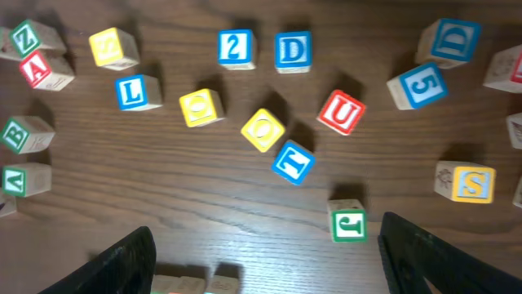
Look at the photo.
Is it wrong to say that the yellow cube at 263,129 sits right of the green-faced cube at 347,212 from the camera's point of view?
yes

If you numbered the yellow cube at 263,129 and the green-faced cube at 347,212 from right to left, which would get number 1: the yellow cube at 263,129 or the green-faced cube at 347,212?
the green-faced cube

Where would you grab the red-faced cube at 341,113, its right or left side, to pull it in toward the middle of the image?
left

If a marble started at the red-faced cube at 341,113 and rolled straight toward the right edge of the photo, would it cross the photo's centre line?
no

